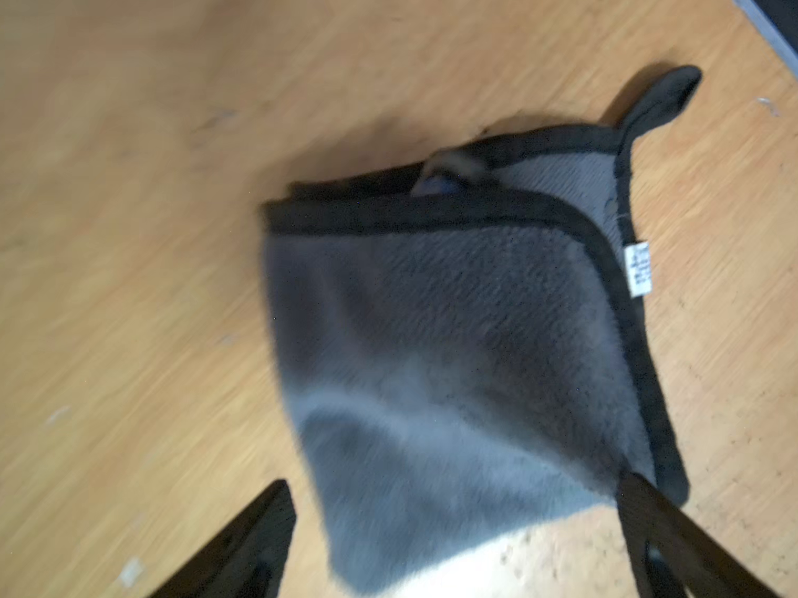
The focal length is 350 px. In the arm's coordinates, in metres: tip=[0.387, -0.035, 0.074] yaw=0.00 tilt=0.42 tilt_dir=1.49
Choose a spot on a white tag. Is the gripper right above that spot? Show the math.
White tag: at (636, 252)
Going straight down, the gripper lands at: (441, 407)
Offset right in the picture ≈ 0.085 m
Offset up in the picture ≈ 0.066 m
Picture right, in the arm's axes = (cos(yaw), sin(yaw)) = (cos(0.00), sin(0.00)) = (1.000, 0.000)
Picture up, in the arm's axes = (-sin(yaw), cos(yaw)) = (0.000, 1.000)
Move = offset right × picture right + offset up × picture up = 0.085 × (1.000, 0.000) + 0.066 × (0.000, 1.000) = (0.085, 0.066) m
Goal = tip + move = (0.387, -0.035) + (0.085, 0.066) = (0.472, 0.031) m
Length of the move = √(0.085² + 0.066²) = 0.108 m
Lined up (within 0.02 m)? 0.108 ≥ 0.02, so no
